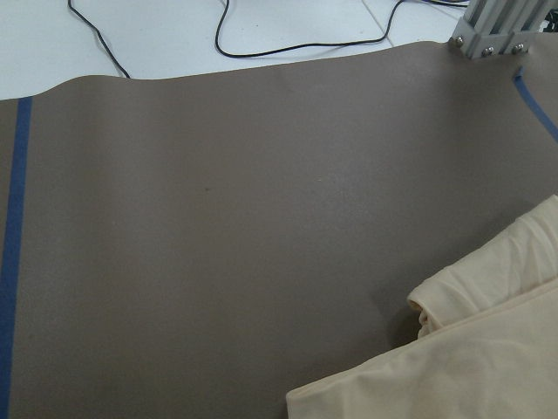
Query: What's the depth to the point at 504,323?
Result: 226 mm
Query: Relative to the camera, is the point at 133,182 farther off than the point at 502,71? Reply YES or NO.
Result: NO
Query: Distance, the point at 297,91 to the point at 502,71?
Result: 188 mm
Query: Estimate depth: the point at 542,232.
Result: 253 mm
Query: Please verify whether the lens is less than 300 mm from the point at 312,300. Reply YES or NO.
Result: YES
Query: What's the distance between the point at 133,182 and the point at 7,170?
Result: 85 mm
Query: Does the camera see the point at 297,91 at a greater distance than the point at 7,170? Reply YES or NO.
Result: YES
